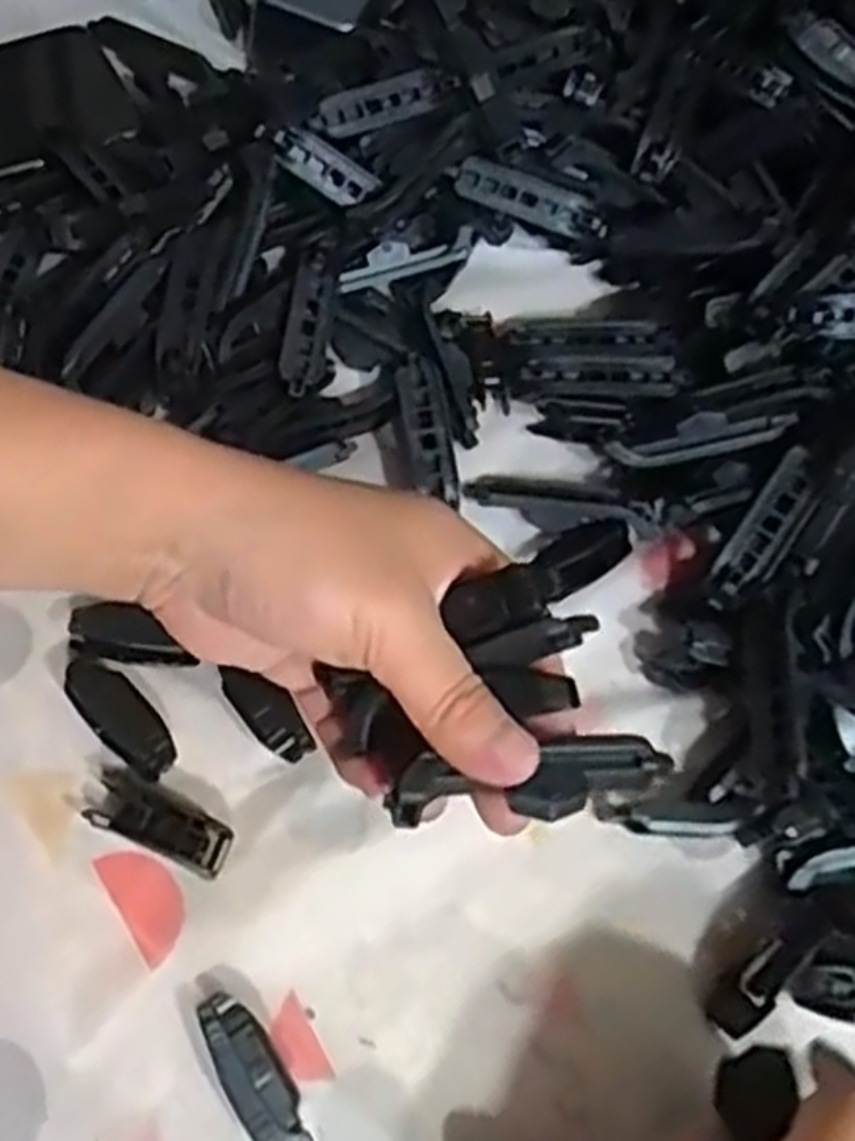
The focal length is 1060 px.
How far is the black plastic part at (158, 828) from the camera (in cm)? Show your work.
Edge pixels: (86, 786), (228, 852)
Physical size ≈ 5.3 cm
Size in the image = sqrt((228 - 86)^2 + (852 - 786)^2) = 157 px
Depth = focal length * physical size / size in the image = 1060 * 5.3 / 157 = 35.8 cm
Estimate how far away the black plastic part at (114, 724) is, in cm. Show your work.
Edge pixels: (68, 661), (169, 768)
Physical size ≈ 5.2 cm
Size in the image = sqrt((169 - 68)^2 + (768 - 661)^2) = 147 px
Depth = focal length * physical size / size in the image = 1060 * 5.2 / 147 = 37.5 cm
